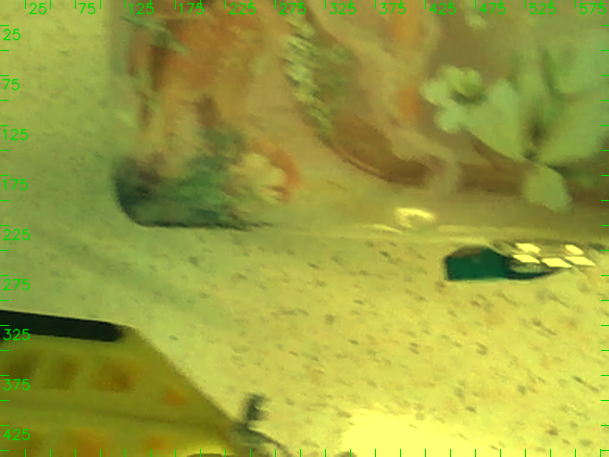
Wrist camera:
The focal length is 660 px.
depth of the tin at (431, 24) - 14.2 cm
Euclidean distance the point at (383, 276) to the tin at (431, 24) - 12.0 cm
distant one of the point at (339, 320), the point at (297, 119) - the point at (339, 320)
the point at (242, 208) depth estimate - 17.1 cm
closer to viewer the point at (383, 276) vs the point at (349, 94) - the point at (349, 94)
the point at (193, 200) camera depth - 18.0 cm
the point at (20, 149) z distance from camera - 36.3 cm
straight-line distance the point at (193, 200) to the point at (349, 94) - 5.4 cm
